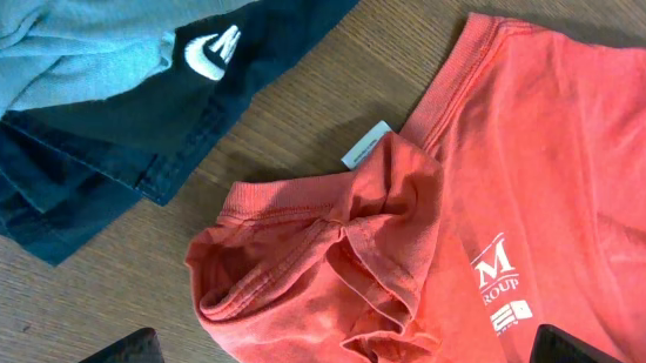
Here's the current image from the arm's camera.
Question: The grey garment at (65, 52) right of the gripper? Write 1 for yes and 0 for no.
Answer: 0

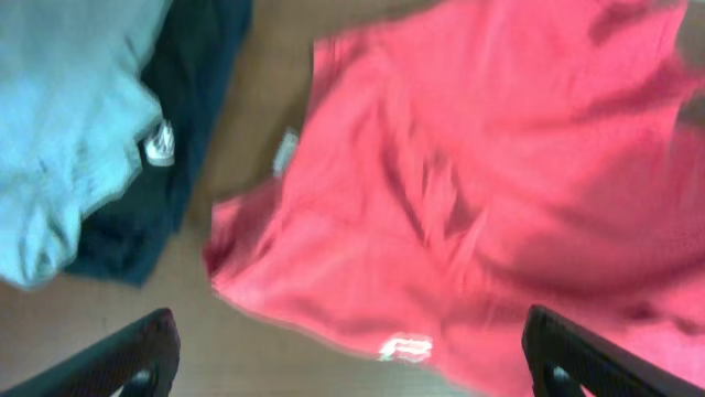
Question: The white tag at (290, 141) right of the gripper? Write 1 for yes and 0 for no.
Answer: 0

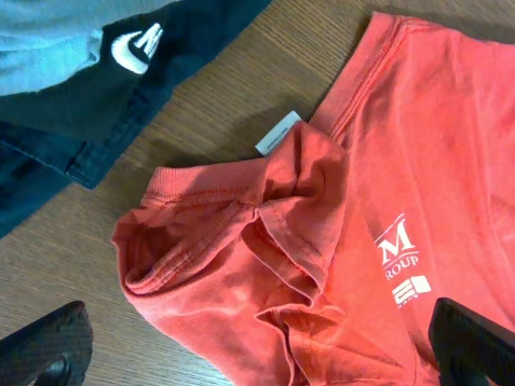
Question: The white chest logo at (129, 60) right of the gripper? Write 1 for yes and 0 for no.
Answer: 0

